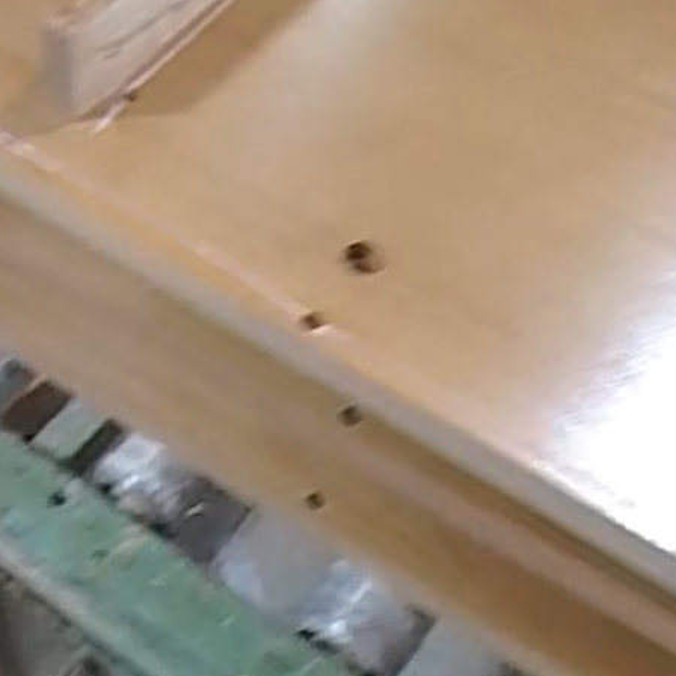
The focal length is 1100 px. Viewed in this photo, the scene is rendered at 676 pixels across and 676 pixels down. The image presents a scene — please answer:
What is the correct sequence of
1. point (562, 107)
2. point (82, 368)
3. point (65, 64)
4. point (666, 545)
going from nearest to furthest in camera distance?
1. point (666, 545)
2. point (65, 64)
3. point (562, 107)
4. point (82, 368)

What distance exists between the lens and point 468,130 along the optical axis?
1.871ft

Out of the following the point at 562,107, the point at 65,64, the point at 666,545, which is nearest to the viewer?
the point at 666,545

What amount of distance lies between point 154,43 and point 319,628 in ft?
1.071

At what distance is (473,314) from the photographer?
51.0cm

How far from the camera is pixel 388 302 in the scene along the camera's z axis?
50.9cm

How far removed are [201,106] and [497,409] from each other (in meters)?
0.216

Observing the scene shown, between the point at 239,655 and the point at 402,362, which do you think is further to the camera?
the point at 239,655

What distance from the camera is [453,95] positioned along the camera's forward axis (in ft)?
1.911

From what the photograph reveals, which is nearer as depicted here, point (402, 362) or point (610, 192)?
point (402, 362)

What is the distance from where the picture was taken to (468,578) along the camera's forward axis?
1.887 feet

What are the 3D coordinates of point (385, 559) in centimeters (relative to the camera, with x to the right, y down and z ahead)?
(2.4, 11.8, 60.5)

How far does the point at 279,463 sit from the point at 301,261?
0.153 metres

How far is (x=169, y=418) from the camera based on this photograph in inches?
26.40

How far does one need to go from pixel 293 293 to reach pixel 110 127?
0.458 ft

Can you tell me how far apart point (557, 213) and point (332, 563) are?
0.232 meters

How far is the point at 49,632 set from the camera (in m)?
0.691

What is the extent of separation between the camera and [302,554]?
634 mm

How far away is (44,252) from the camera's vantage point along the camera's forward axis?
622mm

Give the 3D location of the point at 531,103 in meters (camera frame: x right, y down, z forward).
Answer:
(0.101, -0.125, 0.587)

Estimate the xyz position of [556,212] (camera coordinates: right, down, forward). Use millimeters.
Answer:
(105, -62, 547)

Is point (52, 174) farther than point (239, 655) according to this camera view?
No

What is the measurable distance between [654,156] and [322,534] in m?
0.266
